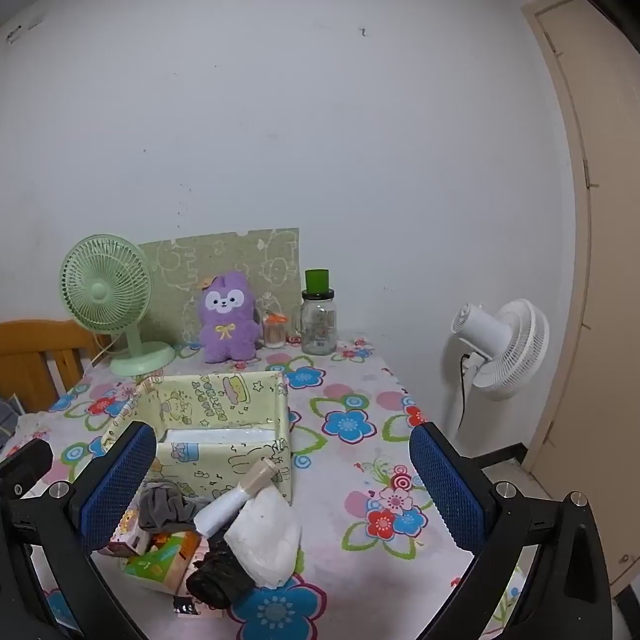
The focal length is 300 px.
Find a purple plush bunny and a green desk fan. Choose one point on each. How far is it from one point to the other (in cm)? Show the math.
Purple plush bunny: at (229, 332), depth: about 65.4 cm
Green desk fan: at (106, 274), depth: about 51.2 cm
Difference across the image: about 25.4 cm
Depth difference = 65.4 - 51.2 = 14.2 cm
Total distance = sqrt(difference across the image^2 + depth difference^2) = sqrt(25.4^2 + 14.2^2) = 29.1 cm
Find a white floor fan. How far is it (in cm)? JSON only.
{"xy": [508, 343], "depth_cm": 61.0}
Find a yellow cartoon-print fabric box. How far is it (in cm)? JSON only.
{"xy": [248, 403], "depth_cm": 40.3}
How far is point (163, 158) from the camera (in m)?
0.63
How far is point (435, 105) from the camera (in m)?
0.59
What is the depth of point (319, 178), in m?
0.67
